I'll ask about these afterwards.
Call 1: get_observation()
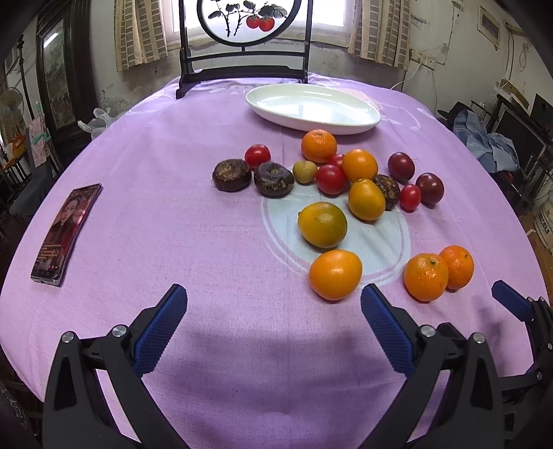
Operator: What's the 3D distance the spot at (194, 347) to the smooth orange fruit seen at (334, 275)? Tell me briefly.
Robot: Around 0.109 m.
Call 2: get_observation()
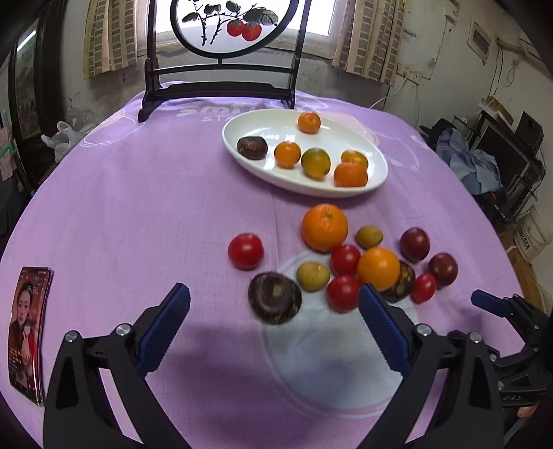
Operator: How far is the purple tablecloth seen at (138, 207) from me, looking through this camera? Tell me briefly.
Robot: That's 0.209 m.
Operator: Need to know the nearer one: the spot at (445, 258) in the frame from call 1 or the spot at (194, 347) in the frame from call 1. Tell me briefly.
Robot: It's the spot at (194, 347) in the frame from call 1.
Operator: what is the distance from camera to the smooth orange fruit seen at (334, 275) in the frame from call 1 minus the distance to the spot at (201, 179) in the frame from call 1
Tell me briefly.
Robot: Something like -0.099 m.
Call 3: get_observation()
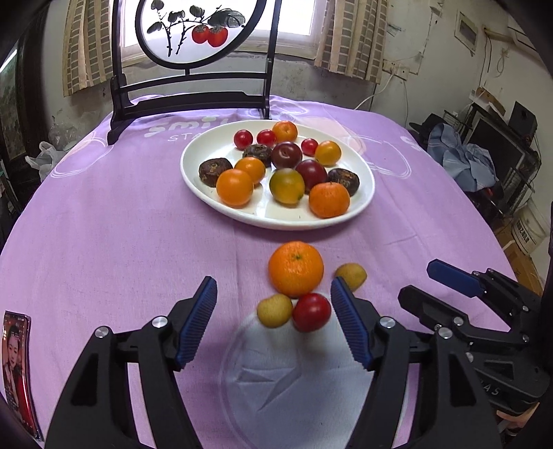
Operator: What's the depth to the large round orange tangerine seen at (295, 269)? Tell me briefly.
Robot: Close to 0.155 m.
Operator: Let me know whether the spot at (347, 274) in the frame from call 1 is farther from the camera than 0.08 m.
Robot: yes
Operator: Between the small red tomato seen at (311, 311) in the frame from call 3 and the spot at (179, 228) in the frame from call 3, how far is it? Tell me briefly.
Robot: ~0.155 m
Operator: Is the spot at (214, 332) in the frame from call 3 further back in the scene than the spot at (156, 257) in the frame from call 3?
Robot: no
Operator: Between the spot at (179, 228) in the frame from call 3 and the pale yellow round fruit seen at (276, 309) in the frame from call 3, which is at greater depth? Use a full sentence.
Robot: The spot at (179, 228) in the frame from call 3 is more distant.
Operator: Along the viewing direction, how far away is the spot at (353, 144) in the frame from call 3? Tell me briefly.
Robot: Approximately 0.372 m.
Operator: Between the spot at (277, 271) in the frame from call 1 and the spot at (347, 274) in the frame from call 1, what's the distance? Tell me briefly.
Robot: It comes to 0.055 m.
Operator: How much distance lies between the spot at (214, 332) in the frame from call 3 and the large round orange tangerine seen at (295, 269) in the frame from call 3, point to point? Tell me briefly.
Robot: Around 0.081 m, point to point.
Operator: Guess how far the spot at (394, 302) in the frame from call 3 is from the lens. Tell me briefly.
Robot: 0.177 m.
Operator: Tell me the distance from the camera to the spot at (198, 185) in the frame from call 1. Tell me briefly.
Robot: About 0.227 m.
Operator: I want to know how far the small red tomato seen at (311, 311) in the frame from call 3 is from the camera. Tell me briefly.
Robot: It's 0.143 m away.
